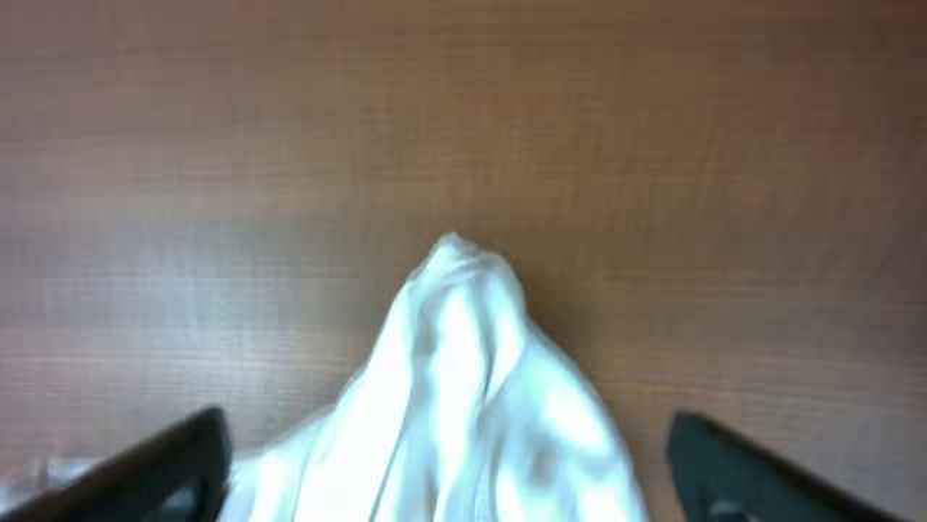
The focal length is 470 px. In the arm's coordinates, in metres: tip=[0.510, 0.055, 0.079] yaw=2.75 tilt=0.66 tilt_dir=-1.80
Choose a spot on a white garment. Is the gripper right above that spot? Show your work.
White garment: at (465, 434)
Spot straight below the gripper: (481, 408)
Offset right in the image ≈ -0.005 m
Offset up in the image ≈ -0.007 m
Image right, in the arm's axes = (cos(yaw), sin(yaw)) = (cos(2.75), sin(2.75)) = (-0.924, 0.382)
Image up, in the arm's axes = (-sin(yaw), cos(yaw)) = (-0.382, -0.924)
Move = offset right * image right + offset up * image up = -0.005 * (-0.924, 0.382) + (-0.007) * (-0.382, -0.924) = (0.007, 0.005) m
Goal = tip + move = (0.510, 0.055) + (0.007, 0.005) = (0.517, 0.060) m
Length of the move = sqrt(0.007^2 + 0.005^2) = 0.009 m
Lined up (within 0.02 m)? 0.009 < 0.02, so yes
